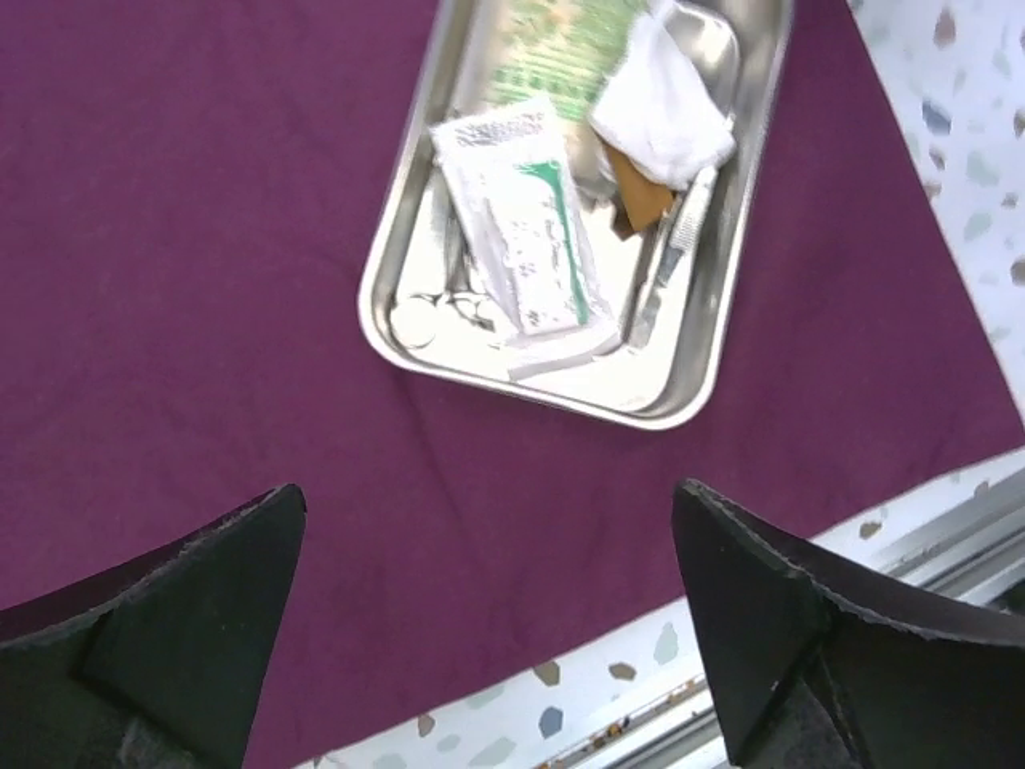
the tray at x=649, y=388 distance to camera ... 319mm.
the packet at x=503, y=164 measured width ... 55mm.
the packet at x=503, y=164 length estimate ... 127mm.
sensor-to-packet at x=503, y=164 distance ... 293mm.
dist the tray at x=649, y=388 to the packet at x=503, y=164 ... 131mm.
